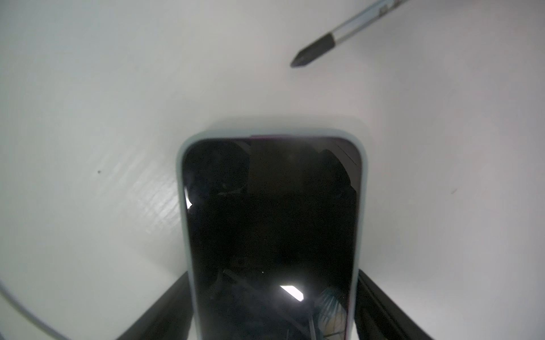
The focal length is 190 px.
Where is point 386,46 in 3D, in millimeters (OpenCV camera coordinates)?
(43, -44, 72)

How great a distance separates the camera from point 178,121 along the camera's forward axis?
0.253ft

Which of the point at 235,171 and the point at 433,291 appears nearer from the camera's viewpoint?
the point at 235,171

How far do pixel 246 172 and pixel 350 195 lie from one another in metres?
0.043

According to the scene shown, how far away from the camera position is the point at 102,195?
0.084 meters

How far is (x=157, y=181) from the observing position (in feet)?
0.271

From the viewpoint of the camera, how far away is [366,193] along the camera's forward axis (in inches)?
3.32

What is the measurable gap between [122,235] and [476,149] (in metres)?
0.160

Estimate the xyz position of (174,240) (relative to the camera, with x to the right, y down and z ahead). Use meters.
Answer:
(-0.046, 0.031, 0.089)

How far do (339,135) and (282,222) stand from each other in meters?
0.041

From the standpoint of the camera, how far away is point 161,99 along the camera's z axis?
0.075 m

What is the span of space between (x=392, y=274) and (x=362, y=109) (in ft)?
0.254

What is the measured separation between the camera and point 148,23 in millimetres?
70

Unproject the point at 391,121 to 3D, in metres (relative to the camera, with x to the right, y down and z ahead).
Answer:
(0.049, -0.018, 0.078)

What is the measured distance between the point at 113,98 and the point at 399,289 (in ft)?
0.505

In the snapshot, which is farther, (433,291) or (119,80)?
(433,291)

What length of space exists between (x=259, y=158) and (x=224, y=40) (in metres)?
0.043

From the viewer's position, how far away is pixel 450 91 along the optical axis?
0.247 feet

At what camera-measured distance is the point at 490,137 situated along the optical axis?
0.260 ft

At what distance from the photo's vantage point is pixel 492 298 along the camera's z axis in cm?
9.7
